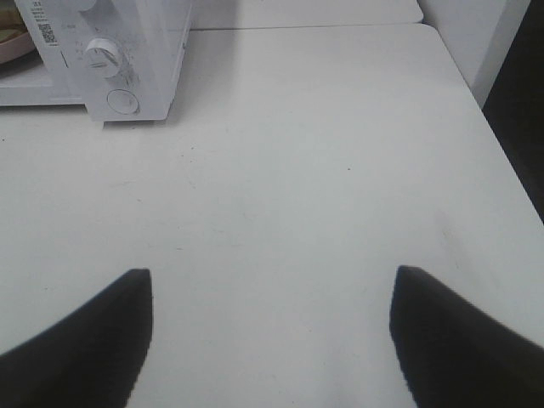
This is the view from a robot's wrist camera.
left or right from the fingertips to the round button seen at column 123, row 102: Left.
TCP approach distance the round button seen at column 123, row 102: 0.407 meters.
